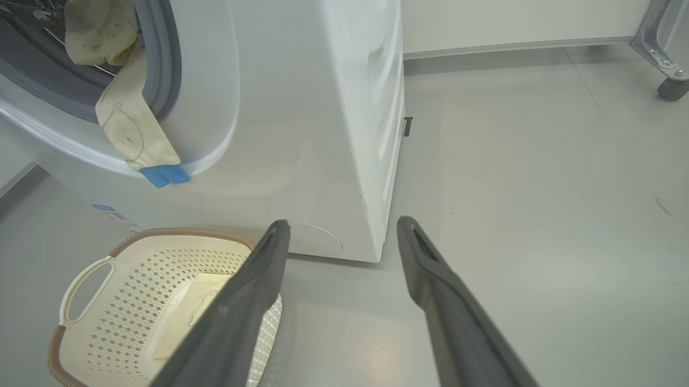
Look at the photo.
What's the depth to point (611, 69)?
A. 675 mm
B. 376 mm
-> A. 675 mm
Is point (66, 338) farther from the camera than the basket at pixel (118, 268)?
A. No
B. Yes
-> A. No
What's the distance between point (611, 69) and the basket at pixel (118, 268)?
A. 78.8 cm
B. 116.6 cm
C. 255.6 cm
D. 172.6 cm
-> B. 116.6 cm
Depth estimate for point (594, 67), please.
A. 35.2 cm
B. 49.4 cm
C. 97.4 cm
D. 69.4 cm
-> D. 69.4 cm
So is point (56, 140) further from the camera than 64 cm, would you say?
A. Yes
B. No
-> B. No
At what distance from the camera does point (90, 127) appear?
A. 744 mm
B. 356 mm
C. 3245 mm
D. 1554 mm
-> B. 356 mm
